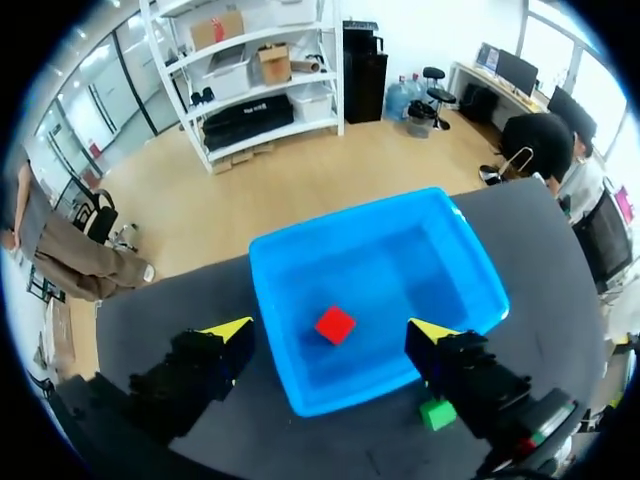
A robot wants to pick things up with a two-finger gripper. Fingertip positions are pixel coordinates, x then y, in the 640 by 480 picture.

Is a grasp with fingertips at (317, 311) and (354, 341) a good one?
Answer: Yes

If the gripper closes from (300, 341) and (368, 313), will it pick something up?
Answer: No

